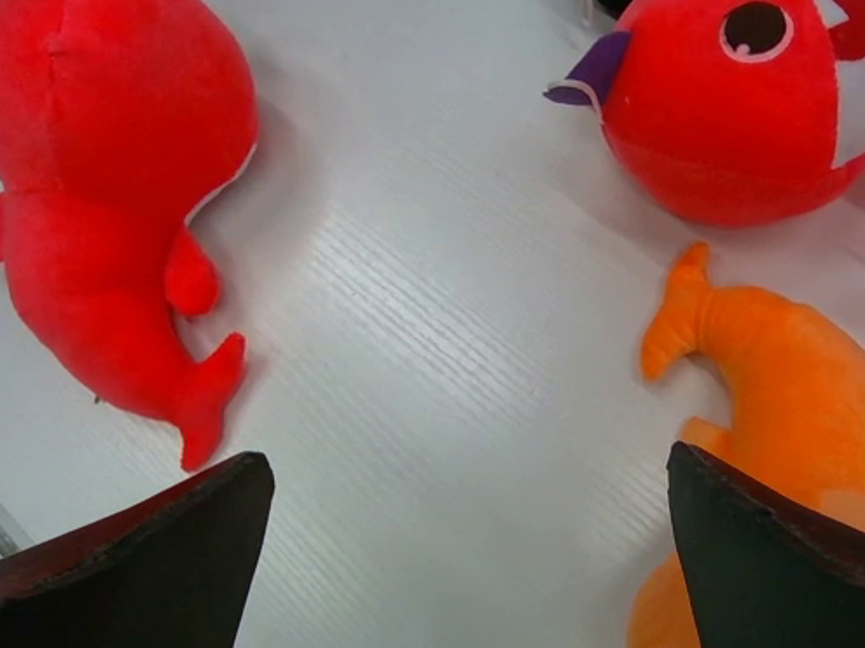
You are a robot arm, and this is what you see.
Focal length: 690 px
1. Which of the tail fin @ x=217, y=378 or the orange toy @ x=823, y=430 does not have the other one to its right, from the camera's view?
The orange toy.
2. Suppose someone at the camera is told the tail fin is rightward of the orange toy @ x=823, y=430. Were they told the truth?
No.
